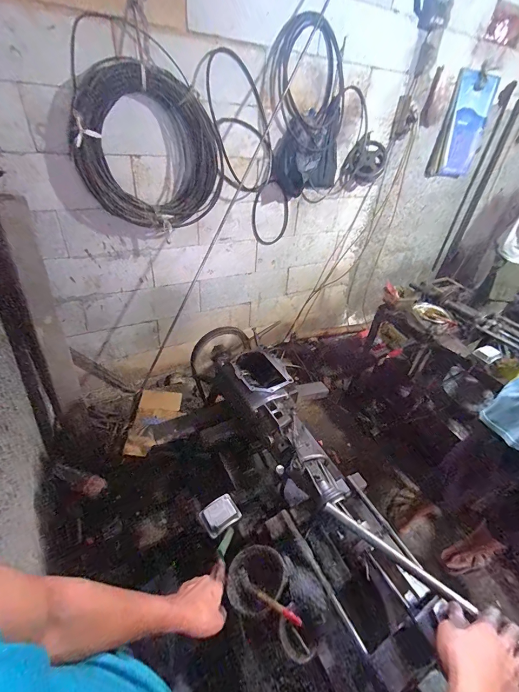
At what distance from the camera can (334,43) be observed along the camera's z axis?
130.8 cm

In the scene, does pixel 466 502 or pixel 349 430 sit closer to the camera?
pixel 466 502

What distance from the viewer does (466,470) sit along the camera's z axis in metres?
1.357

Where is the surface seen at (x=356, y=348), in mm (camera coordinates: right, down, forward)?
(651, 17, 2103)

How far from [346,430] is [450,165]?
180.5 cm

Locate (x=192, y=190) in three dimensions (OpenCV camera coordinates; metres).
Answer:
(-0.292, -0.677, 1.357)

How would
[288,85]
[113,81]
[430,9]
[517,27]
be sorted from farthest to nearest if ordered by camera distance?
[517,27] > [430,9] > [288,85] > [113,81]

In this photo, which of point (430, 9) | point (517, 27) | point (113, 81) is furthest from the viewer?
point (517, 27)

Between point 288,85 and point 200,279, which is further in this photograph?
point 200,279

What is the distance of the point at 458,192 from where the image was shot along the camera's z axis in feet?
7.373

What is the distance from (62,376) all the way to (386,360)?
190.8 cm

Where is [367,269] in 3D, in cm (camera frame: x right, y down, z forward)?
(77.0, -54.4, 222.2)

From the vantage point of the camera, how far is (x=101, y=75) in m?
0.987

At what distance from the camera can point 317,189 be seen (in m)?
1.692

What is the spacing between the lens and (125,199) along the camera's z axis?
128.4 cm

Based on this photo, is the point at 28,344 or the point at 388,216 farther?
the point at 388,216

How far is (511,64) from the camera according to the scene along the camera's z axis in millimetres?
1819

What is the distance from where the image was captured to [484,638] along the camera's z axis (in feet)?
1.335

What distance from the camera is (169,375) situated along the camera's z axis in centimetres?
196.8

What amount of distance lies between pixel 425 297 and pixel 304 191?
33.68 inches

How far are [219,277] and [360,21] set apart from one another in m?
1.263

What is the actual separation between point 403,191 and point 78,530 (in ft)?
7.910

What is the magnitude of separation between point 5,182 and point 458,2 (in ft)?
7.161
